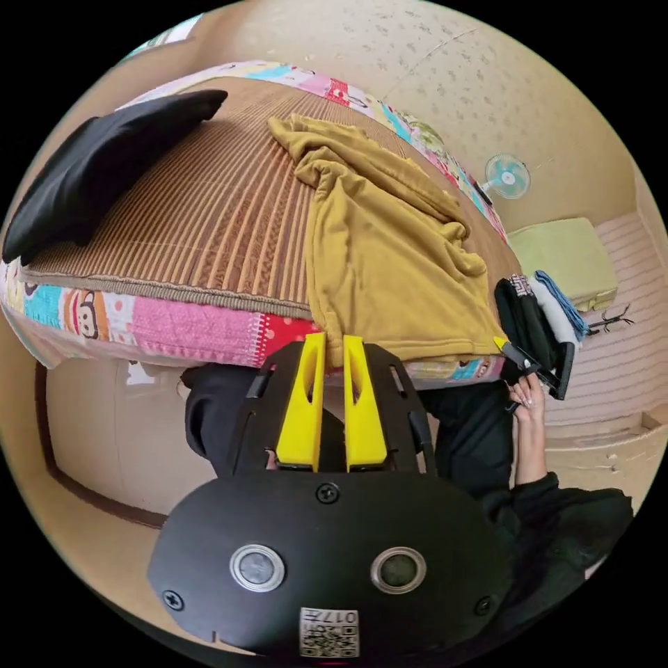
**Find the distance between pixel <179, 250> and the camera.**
Around 145 mm.

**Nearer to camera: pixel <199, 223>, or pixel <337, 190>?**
Pixel <199, 223>.

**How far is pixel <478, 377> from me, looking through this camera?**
Around 428 mm.

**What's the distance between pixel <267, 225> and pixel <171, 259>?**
Around 112 mm.

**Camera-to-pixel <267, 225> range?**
Around 195 mm.

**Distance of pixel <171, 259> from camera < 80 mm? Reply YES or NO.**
NO.

